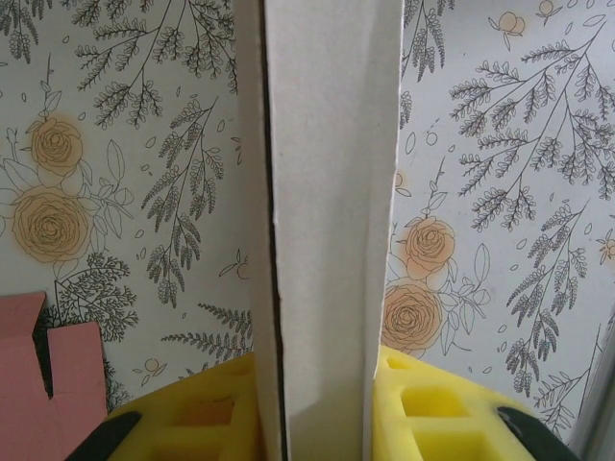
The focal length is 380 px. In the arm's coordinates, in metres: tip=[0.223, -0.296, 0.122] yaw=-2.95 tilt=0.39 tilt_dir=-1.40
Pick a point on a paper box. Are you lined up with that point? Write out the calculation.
Paper box: pixel (38, 389)
Going straight down, the gripper lands at: (318, 368)
Offset right in the picture ≈ -0.141 m
Offset up in the picture ≈ -0.048 m
Picture right, in the arm's axes = (cos(yaw), sin(yaw)) = (cos(-2.95), sin(-2.95)) = (-0.982, -0.190)
Picture up, in the arm's axes = (-sin(yaw), cos(yaw)) = (0.190, -0.982)
Move = offset right · picture right + offset up · picture up = -0.141 · (-0.982, -0.190) + (-0.048) · (0.190, -0.982) = (0.129, 0.074) m
New position = tip + move = (0.223, -0.296) + (0.129, 0.074) = (0.352, -0.222) m
Length of the move = √(0.129² + 0.074²) = 0.149 m
Lined up (within 0.02 m)? 0.149 ≥ 0.02, so no
